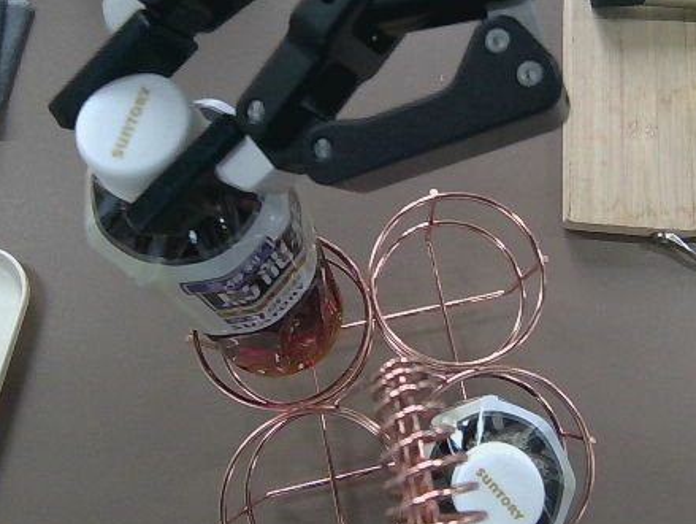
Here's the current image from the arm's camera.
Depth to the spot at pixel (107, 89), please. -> 20.0 cm
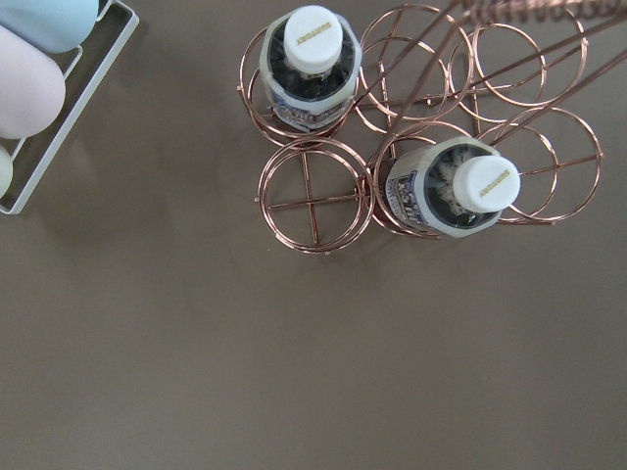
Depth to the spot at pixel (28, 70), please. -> 29.1 cm
